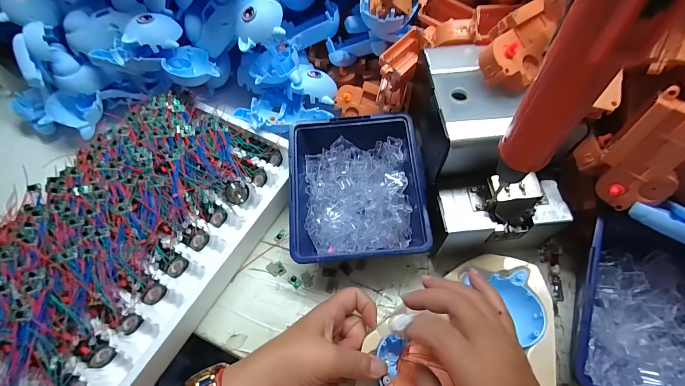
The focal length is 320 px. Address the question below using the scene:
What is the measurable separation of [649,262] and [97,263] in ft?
1.80

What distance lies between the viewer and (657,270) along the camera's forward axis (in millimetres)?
296

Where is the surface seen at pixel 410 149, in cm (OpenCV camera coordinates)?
(7.8, -4.9, 36.5)

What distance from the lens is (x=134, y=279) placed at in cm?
34.6

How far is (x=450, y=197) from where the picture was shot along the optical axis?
31.8 centimetres

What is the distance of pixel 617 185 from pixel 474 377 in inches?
8.51

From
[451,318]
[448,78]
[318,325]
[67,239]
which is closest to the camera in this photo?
[451,318]

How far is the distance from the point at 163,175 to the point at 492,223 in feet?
1.20

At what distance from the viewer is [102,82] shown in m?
0.48

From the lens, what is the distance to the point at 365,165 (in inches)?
15.65

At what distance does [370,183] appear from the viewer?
1.281 ft

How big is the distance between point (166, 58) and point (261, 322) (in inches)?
14.49

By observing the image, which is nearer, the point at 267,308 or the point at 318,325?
the point at 318,325

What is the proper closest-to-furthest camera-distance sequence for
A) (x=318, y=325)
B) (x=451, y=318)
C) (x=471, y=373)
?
(x=471, y=373)
(x=451, y=318)
(x=318, y=325)

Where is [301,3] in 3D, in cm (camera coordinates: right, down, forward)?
(-5.8, -27.6, 47.3)

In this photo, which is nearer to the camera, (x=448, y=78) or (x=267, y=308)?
(x=448, y=78)

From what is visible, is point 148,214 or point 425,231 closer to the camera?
point 425,231

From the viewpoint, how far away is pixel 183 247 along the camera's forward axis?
1.193ft

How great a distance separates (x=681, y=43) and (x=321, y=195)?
13.46 inches

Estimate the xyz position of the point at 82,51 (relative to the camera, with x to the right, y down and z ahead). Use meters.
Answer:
(-0.343, -0.188, 0.445)

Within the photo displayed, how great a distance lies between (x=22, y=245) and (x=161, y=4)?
32.8cm

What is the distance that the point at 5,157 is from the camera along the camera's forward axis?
53.1 cm

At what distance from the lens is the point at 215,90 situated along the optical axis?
1.735 ft
